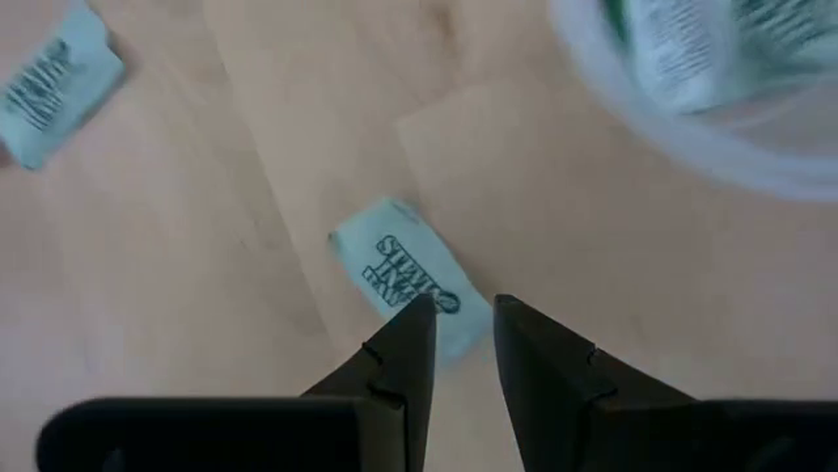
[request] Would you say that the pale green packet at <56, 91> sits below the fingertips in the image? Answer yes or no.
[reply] No.
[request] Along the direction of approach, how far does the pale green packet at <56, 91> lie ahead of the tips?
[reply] Something like 2.7 inches.
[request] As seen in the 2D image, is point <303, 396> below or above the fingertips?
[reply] Point <303, 396> appears below the fingertips in the 2D image.
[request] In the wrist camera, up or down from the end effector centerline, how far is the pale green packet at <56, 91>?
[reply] That's 2.1 inches up, gripper frame.
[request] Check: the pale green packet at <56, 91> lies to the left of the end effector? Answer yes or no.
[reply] yes
